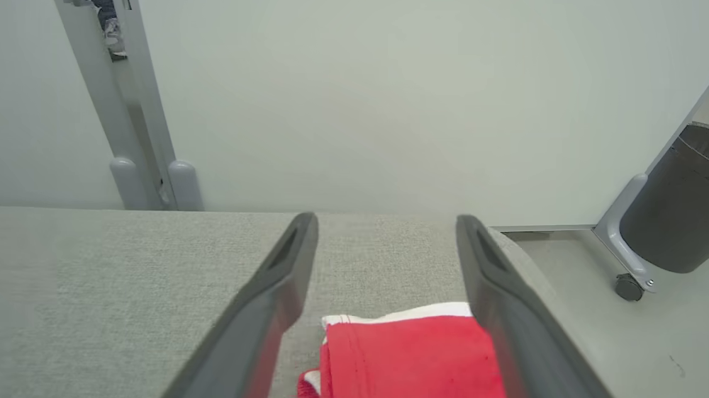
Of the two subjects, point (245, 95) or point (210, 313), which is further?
point (245, 95)

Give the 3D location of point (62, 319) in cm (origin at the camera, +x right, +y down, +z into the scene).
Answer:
(-19.2, 7.9, 23.2)

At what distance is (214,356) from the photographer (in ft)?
0.21

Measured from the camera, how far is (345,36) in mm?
488

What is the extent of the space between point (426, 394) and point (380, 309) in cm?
8.9

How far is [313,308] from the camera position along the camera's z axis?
10.34 inches

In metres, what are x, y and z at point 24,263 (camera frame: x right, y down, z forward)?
(-0.247, 0.048, 0.264)

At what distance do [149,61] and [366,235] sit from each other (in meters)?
0.39

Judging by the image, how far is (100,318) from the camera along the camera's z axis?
23.6cm

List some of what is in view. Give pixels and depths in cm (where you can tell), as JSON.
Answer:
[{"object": "dark bin", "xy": [707, 205]}, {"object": "pale wall", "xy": [381, 69], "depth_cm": 52.6}]

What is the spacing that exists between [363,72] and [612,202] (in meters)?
0.71

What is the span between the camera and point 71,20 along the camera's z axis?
0.44 meters

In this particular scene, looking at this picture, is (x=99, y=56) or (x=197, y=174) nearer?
(x=99, y=56)

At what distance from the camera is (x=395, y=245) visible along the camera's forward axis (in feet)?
1.11

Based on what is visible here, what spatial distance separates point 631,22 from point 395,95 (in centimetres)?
39.9

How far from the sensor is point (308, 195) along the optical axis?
26.52 inches

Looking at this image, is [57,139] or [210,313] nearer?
[210,313]

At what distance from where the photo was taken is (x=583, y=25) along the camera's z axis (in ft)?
1.69
